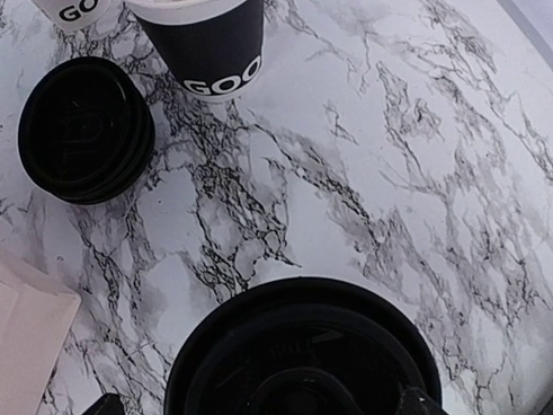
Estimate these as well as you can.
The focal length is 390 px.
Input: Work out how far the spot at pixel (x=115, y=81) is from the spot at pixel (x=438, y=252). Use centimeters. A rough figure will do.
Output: around 23cm
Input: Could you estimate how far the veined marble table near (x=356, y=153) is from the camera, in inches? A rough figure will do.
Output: around 10in
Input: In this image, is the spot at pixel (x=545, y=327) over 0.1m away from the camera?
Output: yes
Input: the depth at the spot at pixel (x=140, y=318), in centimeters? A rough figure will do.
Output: around 22cm
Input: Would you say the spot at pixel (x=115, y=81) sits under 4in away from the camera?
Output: no
